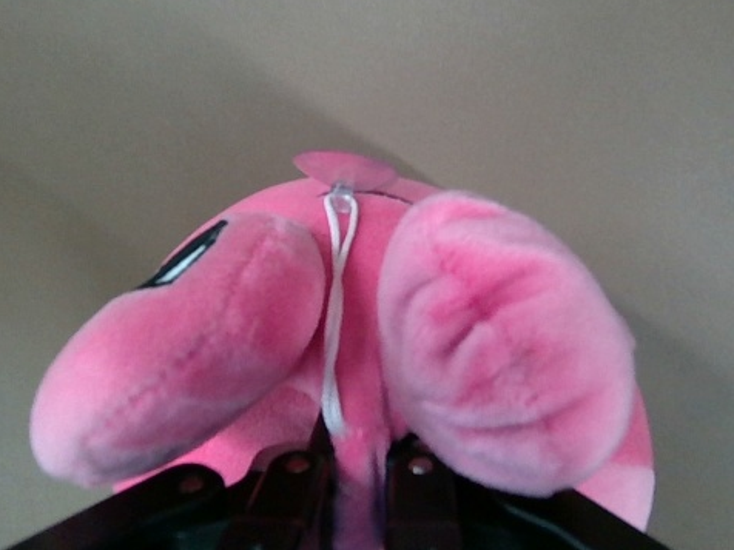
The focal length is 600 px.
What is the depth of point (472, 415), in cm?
10.5
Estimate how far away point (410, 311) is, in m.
0.115
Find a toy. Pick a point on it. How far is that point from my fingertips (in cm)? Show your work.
Where the fingertips would meet: pixel (377, 424), depth: about 16.4 cm
Toy: pixel (418, 355), depth: about 11.1 cm
Forward = object depth - fingertip depth = 11.1 - 16.4 = -5.3 cm
Right of the fingertips: about 1.1 cm
Down from the fingertips: about -3.2 cm
Total distance = sqrt(forward^2 + right^2 + down^2) = sqrt((-5.3)^2 + 1.1^2 + (-3.2)^2) = 6.3 cm
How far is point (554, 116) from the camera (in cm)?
24.2
